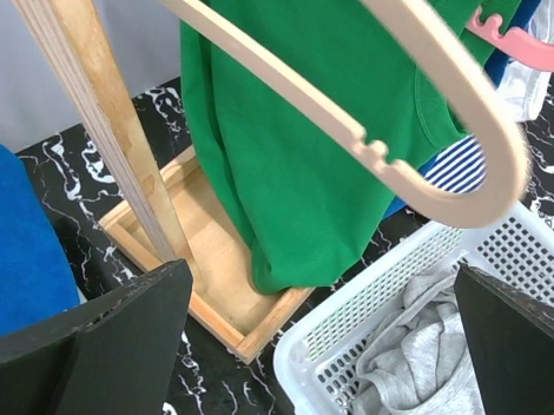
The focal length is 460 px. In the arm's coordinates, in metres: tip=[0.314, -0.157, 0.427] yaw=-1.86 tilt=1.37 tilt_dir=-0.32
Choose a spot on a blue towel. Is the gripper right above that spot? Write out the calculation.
Blue towel: at (13, 281)
Going straight down, the gripper lands at: (286, 396)
Error right in the image ≈ -0.250 m
Error up in the image ≈ 0.087 m
Image right, in the arm's axes = (cos(yaw), sin(yaw)) = (cos(-1.86), sin(-1.86)) = (-0.285, -0.958)
Image up, in the arm's axes = (-sin(yaw), cos(yaw)) = (0.958, -0.285)
Move = error right × image right + error up × image up = -0.250 × (-0.285, -0.958) + 0.087 × (0.958, -0.285) = (0.155, 0.215) m
Goal = tip + move = (0.314, -0.157) + (0.155, 0.215) = (0.469, 0.058) m
Distance to move = √(0.155² + 0.215²) = 0.265 m
Lined up (within 0.02 m)? 0.265 ≥ 0.02, so no
